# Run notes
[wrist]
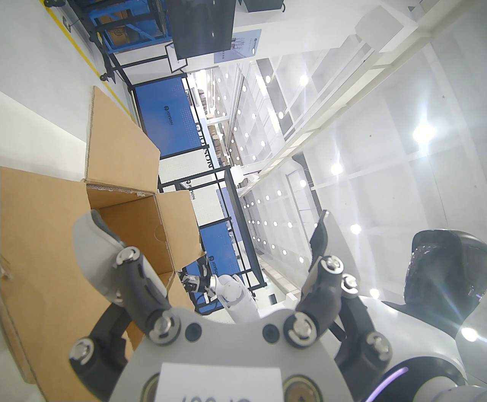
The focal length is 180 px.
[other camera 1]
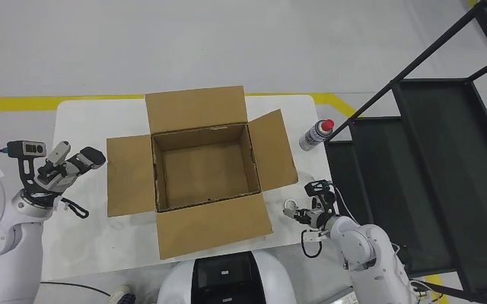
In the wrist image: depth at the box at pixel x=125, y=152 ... 0.29m.
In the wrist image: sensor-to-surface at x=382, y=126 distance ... 3.88m.
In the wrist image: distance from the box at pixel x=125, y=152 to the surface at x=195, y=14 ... 2.77m.
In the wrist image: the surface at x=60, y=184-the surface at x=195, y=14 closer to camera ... The surface at x=60, y=184.
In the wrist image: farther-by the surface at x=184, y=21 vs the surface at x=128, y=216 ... 1.56m.
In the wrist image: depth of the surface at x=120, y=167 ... 0.28m.
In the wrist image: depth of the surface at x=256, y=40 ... 2.94m.
